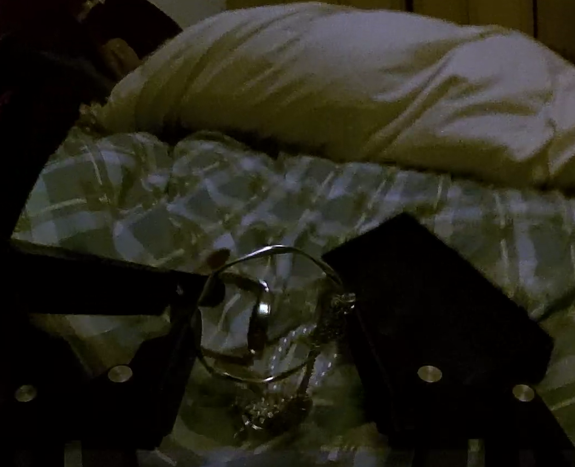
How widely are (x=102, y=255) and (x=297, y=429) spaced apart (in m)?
0.217

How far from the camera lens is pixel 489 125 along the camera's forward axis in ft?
1.478

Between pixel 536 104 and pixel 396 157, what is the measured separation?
296 millimetres

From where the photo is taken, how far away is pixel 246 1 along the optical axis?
1.814 m

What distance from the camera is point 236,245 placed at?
37.3cm

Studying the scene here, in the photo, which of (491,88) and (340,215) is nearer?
(340,215)

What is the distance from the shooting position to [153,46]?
1274mm

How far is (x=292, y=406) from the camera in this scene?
0.696 ft

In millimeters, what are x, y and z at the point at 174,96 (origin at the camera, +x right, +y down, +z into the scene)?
(-245, -296, 661)

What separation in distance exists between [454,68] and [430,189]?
0.266 metres

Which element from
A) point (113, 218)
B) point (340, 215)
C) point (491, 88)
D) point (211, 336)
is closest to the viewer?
point (211, 336)

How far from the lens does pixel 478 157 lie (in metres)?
0.452

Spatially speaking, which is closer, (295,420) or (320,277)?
(295,420)

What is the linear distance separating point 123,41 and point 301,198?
1.206 meters

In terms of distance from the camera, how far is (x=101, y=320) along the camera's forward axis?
0.772ft

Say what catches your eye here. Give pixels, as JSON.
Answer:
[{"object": "thin wire bangle", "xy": [268, 311]}]

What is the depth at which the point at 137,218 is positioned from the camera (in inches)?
13.06

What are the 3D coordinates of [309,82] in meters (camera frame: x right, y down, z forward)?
(0.042, -0.269, 0.560)
